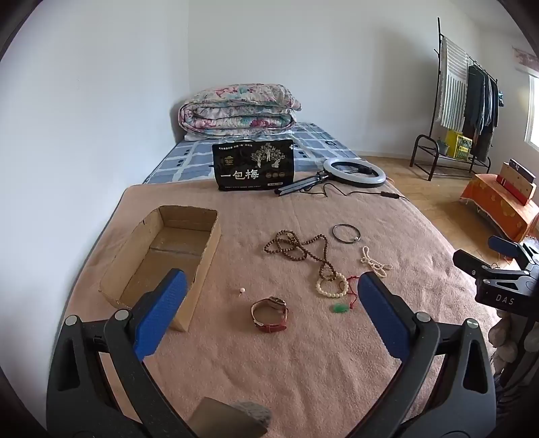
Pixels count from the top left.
how long the black snack bag in real life -> ~233 millimeters
Work out how far the pink blanket @ 319,373 is from the camera's viewpoint. -> ~223 millimeters
Tell which is farther away: the black snack bag or the red-strapped watch. -> the black snack bag
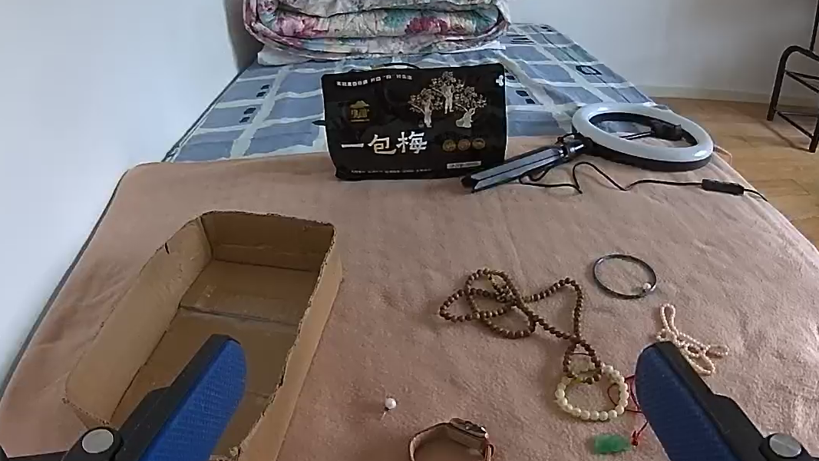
Work out how far the cardboard box @ 252,279 is from the camera's viewpoint. -> ~460 millimeters
Tell which is farther away: the black snack bag or the red-strapped watch. -> the black snack bag
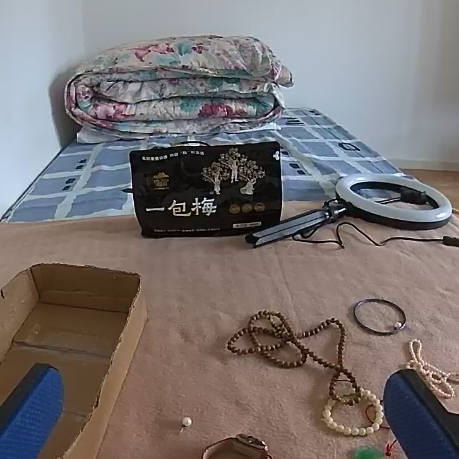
Work out how far the red-strapped watch is from the camera's viewpoint. -> ~307 millimeters
Tell which is farther away: the black snack bag or the cardboard box @ 69,317. -> the black snack bag
